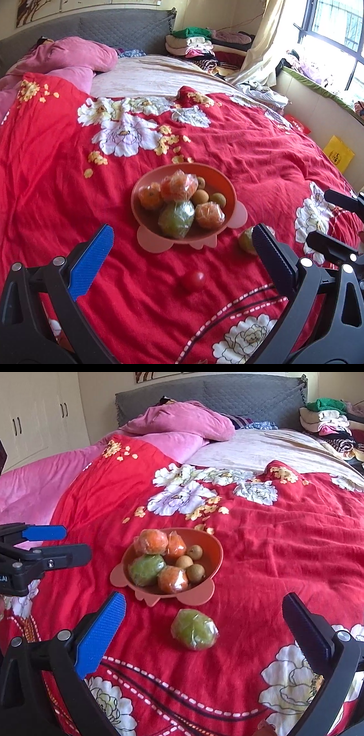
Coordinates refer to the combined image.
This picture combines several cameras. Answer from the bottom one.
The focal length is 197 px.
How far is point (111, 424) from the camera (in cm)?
208.1
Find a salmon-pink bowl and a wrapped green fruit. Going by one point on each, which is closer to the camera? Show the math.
Salmon-pink bowl: at (217, 547), depth: about 28.2 cm
Wrapped green fruit: at (146, 569), depth: about 25.4 cm
Comparison: 25.4 < 28.2
Closer to the camera: wrapped green fruit
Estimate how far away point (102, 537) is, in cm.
34.9
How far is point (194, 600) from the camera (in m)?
0.220
